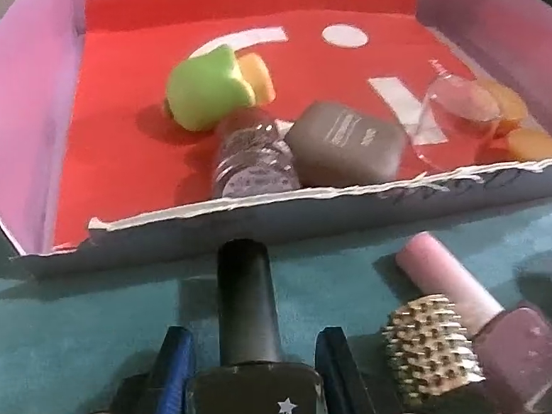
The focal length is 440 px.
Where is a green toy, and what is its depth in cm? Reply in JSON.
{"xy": [211, 85], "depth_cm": 18.0}
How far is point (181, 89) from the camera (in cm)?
18.3
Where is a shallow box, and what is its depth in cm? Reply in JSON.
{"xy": [6, 123], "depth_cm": 13.6}
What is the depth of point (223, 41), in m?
0.27
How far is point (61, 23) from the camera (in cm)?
22.8
